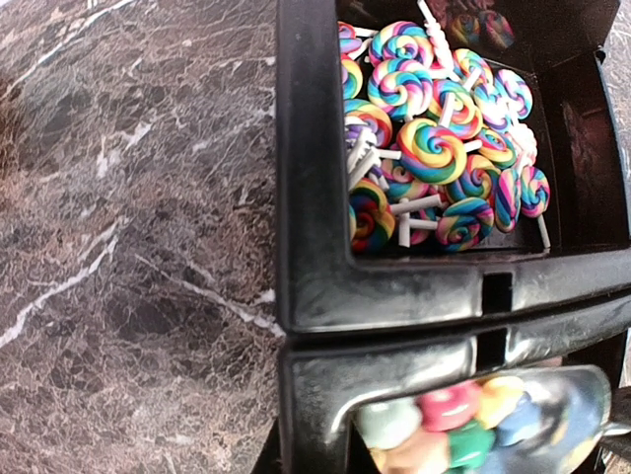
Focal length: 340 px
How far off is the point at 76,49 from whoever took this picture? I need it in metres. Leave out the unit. 0.184
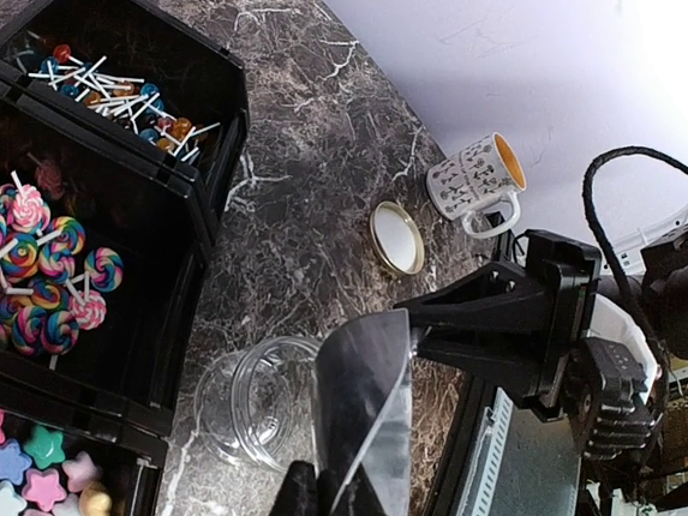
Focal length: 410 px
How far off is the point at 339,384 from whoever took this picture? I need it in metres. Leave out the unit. 0.105
